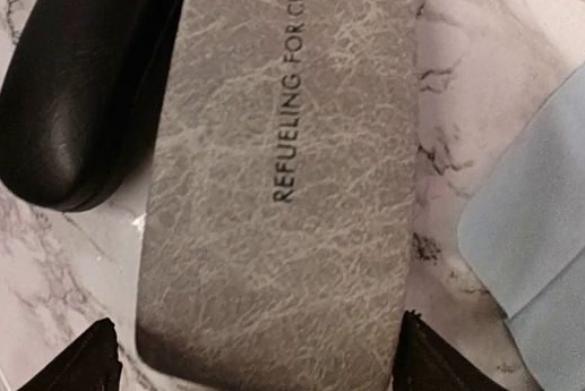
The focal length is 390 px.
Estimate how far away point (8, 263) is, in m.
0.143
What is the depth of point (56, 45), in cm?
11.8
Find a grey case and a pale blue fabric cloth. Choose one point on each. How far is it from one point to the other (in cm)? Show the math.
Grey case: at (275, 261), depth ≈ 8.5 cm
Pale blue fabric cloth: at (541, 228), depth ≈ 10.0 cm
Difference across the image ≈ 8.8 cm
Depth difference = 10.0 - 8.5 = 1.5 cm
Distance = √(difference across the image² + depth difference²) = √(8.8² + 1.5²) = 8.9 cm
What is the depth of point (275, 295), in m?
0.083
